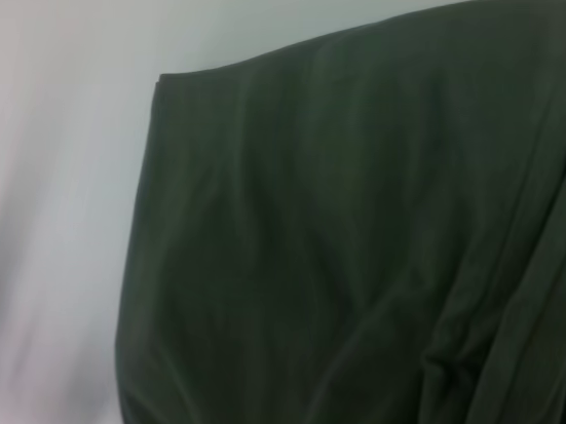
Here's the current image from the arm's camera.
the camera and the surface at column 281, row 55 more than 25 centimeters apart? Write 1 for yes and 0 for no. 1
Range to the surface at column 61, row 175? ~45.4 centimeters
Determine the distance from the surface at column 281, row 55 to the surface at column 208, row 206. ~9.3 centimeters
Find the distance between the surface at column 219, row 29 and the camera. ~38.8 centimeters
